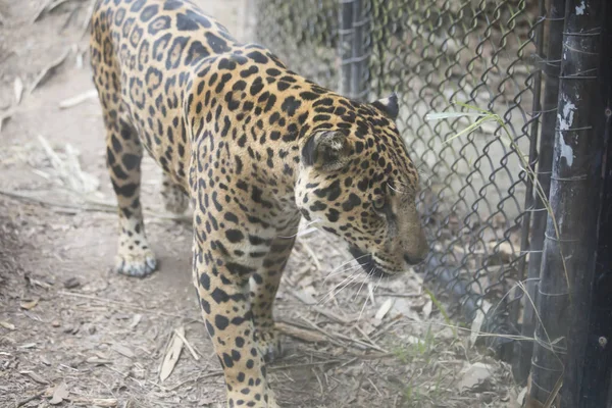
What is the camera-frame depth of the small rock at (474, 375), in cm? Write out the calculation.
Edge pixels: (459, 380), (494, 370)
Physical span parallel to the image plane ≈ 24.8 cm
Span in the image = √((494 − 459)² + (380 − 370)²) = 36 px
Focal length ≈ 720 px
Distance from the camera = focal length × physical span ÷ span in the image = 720 × 24.8 ÷ 36 = 496.0 cm
